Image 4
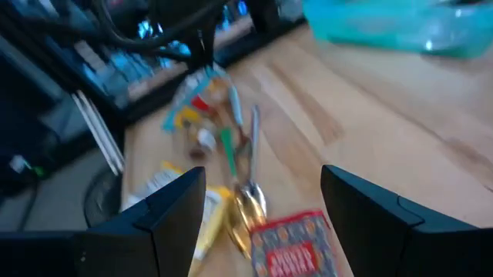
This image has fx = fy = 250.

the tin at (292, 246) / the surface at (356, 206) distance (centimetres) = 12.3
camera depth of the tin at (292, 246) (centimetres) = 19.1
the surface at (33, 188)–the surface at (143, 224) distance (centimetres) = 63.5
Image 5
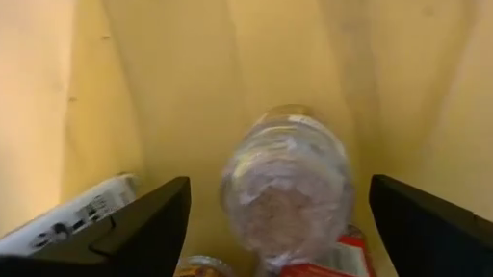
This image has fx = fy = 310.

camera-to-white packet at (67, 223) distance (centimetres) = 10.7
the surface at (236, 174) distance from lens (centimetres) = 8.4
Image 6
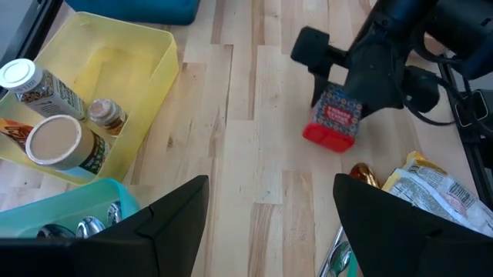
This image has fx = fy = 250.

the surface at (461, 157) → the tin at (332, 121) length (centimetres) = 21.4
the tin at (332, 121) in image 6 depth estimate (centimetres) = 33.3
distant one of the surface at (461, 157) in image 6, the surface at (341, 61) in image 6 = surface at (461, 157) in image 6
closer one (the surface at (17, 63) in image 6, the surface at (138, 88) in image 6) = surface at (17, 63) in image 6
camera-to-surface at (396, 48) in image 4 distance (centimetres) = 34.2
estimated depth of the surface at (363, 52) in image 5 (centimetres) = 12.6
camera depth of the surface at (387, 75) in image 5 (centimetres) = 12.6
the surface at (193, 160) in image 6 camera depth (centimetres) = 37.3
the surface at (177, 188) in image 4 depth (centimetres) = 8.3
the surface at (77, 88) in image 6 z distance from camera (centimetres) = 42.5
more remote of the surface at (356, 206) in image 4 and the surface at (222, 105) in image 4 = surface at (222, 105) in image 4
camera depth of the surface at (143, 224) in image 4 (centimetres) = 6.0
